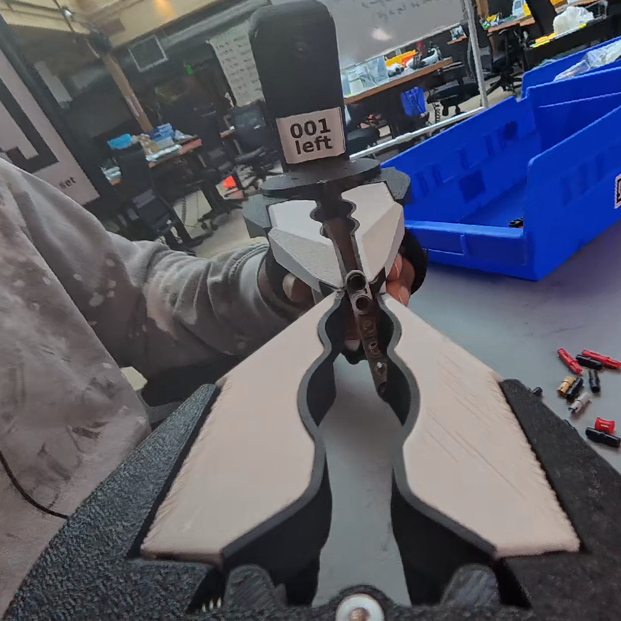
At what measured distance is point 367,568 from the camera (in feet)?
0.647

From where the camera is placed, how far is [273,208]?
0.232 m

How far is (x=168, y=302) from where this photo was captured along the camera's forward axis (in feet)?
1.357

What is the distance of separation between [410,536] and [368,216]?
0.482 ft

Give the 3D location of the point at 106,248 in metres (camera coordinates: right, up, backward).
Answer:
(-0.180, 0.055, -0.425)

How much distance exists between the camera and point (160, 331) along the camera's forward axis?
426mm

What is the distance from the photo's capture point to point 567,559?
5.6cm

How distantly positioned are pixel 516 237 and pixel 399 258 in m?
0.133

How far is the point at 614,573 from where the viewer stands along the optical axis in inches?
2.09

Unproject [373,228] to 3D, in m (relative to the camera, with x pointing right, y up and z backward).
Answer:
(0.027, 0.034, -0.180)

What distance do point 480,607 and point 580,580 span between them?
0.017 metres

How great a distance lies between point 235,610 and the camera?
52 millimetres

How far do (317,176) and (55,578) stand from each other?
23.4cm

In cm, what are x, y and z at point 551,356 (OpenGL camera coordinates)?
(15.9, -3.0, -26.6)

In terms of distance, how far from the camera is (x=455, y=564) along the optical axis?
0.063 metres

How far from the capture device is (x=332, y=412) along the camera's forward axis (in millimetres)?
311
